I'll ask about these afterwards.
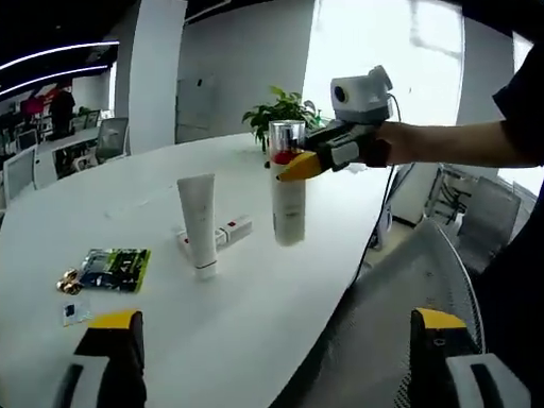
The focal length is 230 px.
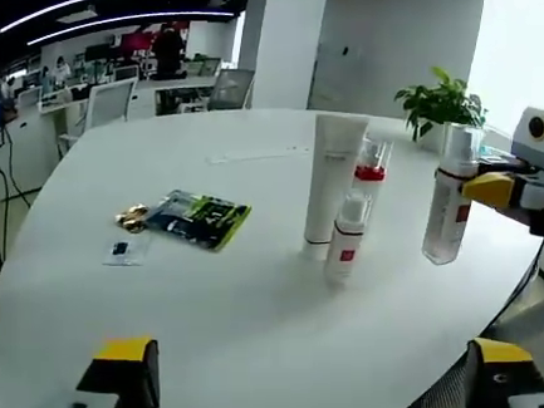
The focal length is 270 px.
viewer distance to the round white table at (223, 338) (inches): 9.2
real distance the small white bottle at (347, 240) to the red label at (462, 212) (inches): 4.8
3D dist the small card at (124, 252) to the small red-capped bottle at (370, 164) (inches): 13.4
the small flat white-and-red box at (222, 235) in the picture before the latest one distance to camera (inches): 17.7
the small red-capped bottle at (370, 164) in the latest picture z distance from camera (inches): 11.3
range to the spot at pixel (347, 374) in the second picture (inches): 7.9
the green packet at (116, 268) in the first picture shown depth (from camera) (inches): 13.5
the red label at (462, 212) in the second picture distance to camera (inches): 6.7
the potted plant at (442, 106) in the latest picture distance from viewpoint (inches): 31.8
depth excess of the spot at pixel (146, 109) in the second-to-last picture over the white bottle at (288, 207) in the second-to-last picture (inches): 84.7
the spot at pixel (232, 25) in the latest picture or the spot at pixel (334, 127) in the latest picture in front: spot at pixel (334, 127) in the latest picture
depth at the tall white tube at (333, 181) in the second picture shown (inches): 11.0
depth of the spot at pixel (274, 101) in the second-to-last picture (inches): 105.5
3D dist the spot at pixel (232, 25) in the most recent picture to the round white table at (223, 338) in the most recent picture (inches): 248.0
